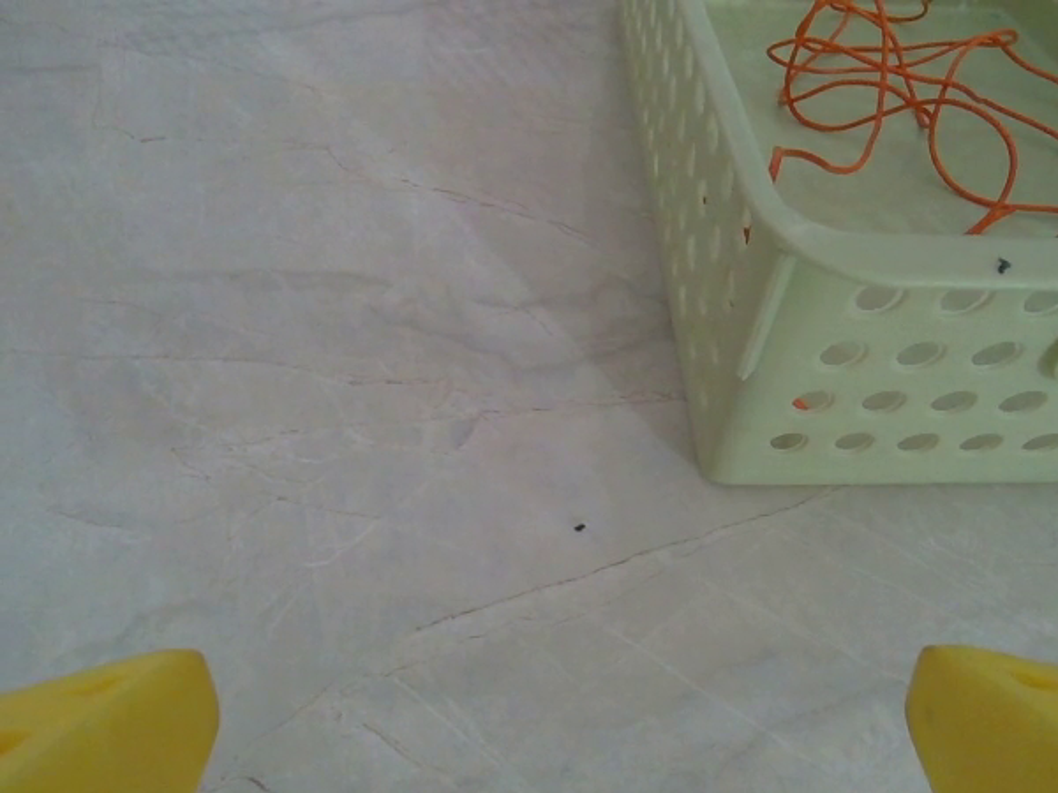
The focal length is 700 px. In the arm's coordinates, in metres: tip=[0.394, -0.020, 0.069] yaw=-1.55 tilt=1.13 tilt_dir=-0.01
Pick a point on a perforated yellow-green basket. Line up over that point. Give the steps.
Perforated yellow-green basket: at (864, 344)
Spot straight below the gripper: (544, 773)
Offset right in the image ≈ 0.054 m
Offset up in the image ≈ 0.056 m
Image right, in the arm's axes = (cos(yaw), sin(yaw)) = (cos(-1.55), sin(-1.55)) = (0.021, -1.000)
Image up, in the arm's axes = (-sin(yaw), cos(yaw)) = (1.000, 0.021)
Move = offset right × image right + offset up × image up = 0.054 × (0.021, -1.000) + 0.056 × (1.000, 0.021) = (0.057, -0.053) m
New position = tip + move = (0.394, -0.020) + (0.057, -0.053) = (0.451, -0.073) m
Length of the move = √(0.057² + (-0.053)²) = 0.078 m
Lined up before the move (within 0.02 m)? 0.078 ≥ 0.02, so no
